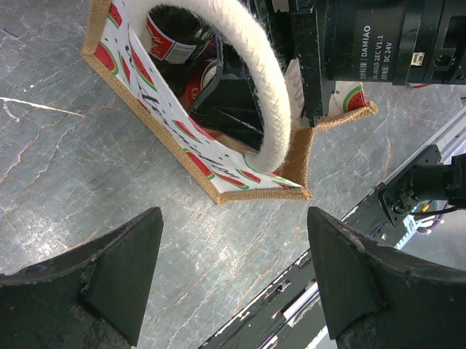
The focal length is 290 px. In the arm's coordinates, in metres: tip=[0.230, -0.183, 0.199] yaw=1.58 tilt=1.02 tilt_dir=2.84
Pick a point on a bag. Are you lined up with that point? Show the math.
Bag: at (113, 51)
Where the gripper would land if lowered vertically: (159, 201)
Error right in the picture ≈ -0.054 m
Error up in the picture ≈ 0.137 m
Picture right, in the arm's axes = (cos(yaw), sin(yaw)) = (cos(1.58), sin(1.58)) = (-0.009, 1.000)
Picture up, in the arm's axes = (-sin(yaw), cos(yaw)) = (-1.000, -0.009)
Move = error right × picture right + error up × picture up = -0.054 × (-0.009, 1.000) + 0.137 × (-1.000, -0.009) = (-0.137, -0.055) m
Target = tip + move = (0.230, -0.183) + (-0.137, -0.055) = (0.093, -0.238) m
Distance to move = √((-0.137)² + (-0.055)²) = 0.148 m
Lined up (within 0.02 m)? 0.148 ≥ 0.02, so no
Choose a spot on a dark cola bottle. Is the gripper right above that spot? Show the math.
Dark cola bottle: at (183, 43)
Where the gripper would land if lowered vertically: (159, 201)
Error right in the picture ≈ -0.008 m (measured parallel to the ground, though from here the point appears right of the landing spot)
Error up in the picture ≈ 0.121 m
Picture right, in the arm's axes = (cos(yaw), sin(yaw)) = (cos(1.58), sin(1.58)) = (-0.009, 1.000)
Picture up, in the arm's axes = (-sin(yaw), cos(yaw)) = (-1.000, -0.009)
Move = error right × picture right + error up × picture up = -0.008 × (-0.009, 1.000) + 0.121 × (-1.000, -0.009) = (-0.121, -0.009) m
Target = tip + move = (0.230, -0.183) + (-0.121, -0.009) = (0.109, -0.192) m
Distance to move = √((-0.121)² + (-0.009)²) = 0.121 m
Lined up (within 0.02 m)? 0.121 ≥ 0.02, so no
